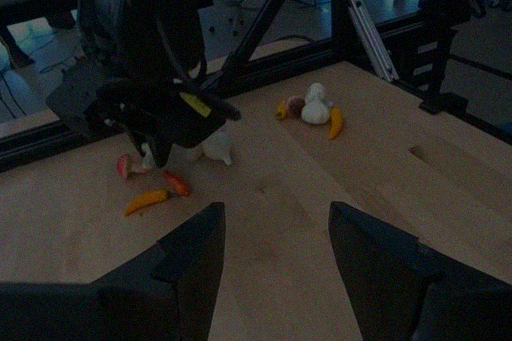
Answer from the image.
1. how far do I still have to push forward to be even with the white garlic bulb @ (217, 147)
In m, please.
0.267 metres
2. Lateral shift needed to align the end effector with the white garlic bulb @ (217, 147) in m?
left 0.051 metres
